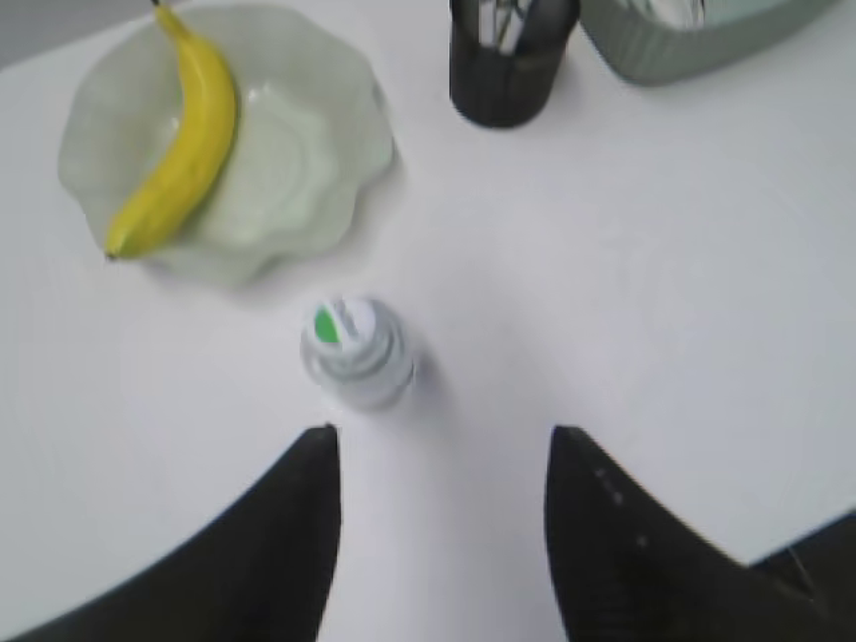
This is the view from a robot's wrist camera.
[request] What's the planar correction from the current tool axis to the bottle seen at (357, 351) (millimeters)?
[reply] Left: 34 millimeters and down: 52 millimeters.
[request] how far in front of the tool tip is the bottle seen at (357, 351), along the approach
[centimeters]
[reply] About 16 centimeters.
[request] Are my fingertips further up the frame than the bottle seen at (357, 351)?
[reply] No.
